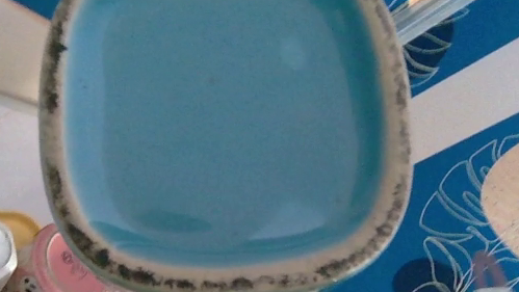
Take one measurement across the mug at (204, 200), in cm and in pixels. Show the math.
Physical size ≈ 5.5 cm
Edges: (48, 200), (407, 200)
Size in the image = 407 - 48 = 359 px
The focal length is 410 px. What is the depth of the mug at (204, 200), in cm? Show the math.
Distance = focal length · physical size / size in the image = 410 · 5.5 / 359 = 6.3 cm
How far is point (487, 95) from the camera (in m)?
0.675
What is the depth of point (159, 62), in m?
0.067
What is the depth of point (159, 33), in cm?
6.8
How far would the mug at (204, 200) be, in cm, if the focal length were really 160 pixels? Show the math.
Distance = focal length · physical size / size in the image = 160 · 5.5 / 359 = 2.5 cm
